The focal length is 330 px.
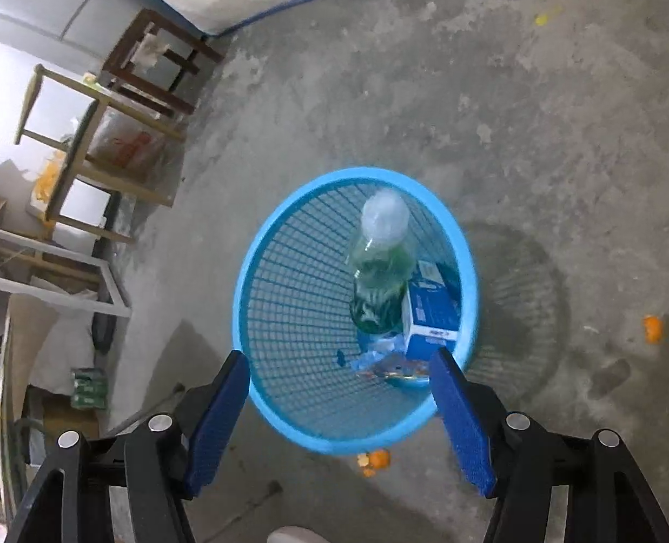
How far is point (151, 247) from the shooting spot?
3.321 ft

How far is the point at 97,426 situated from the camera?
1.102m

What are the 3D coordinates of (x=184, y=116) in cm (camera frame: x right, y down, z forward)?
(-59.6, -61.7, 113.8)

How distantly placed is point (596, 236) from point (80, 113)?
225.6 centimetres

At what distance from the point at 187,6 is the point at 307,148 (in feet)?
3.490

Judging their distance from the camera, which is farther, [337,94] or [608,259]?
[337,94]

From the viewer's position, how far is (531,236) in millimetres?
385

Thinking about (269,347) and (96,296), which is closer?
(269,347)

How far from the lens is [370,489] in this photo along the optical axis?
0.425 m

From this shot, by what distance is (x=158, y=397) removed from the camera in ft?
2.646

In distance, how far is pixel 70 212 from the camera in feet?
4.280

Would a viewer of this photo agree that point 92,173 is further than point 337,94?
Yes

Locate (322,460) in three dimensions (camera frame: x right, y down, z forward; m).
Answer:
(-0.020, 0.306, 0.483)

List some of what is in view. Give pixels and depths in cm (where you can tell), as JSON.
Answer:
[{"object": "bare concrete floor", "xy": [575, 146], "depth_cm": 36.3}, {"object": "blue mesh basket", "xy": [299, 292]}]

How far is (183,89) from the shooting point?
126.0 cm

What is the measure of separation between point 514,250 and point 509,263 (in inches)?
0.76

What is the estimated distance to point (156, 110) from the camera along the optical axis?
1.100 m

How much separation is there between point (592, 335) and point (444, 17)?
665 mm
